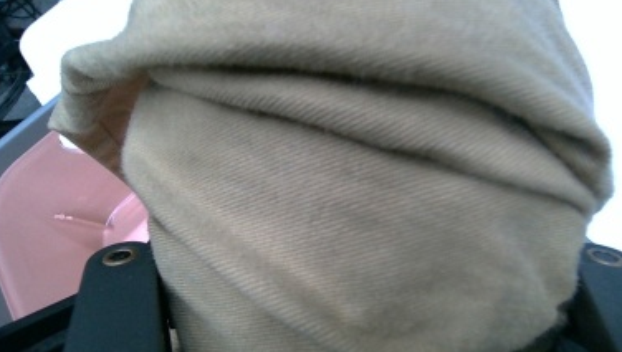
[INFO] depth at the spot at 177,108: 6.5 cm
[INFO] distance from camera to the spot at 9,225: 19.9 cm
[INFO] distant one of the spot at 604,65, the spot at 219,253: The spot at 604,65
